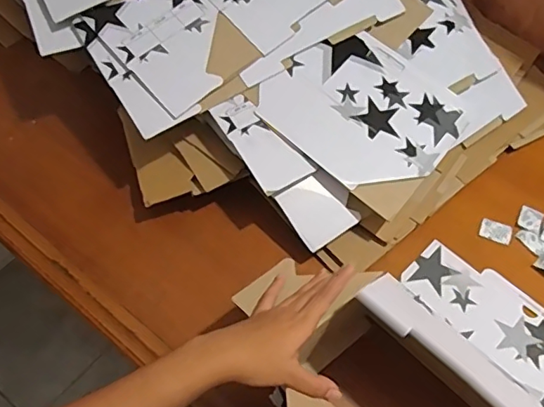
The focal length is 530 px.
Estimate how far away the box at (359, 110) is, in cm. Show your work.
Endpoints: (294, 68), (428, 174)
Actual span ≈ 21.9 cm
Span in the image = √((428 - 294)² + (174 - 68)²) = 171 px
Depth = focal length × actual span / span in the image = 530 × 21.9 / 171 = 67.9 cm
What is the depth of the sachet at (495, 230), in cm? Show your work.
Endpoints: (479, 226), (511, 237)
Actual span ≈ 4.5 cm
Span in the image = √((511 - 479)² + (237 - 226)²) = 34 px
Depth = focal length × actual span / span in the image = 530 × 4.5 / 34 = 70.1 cm
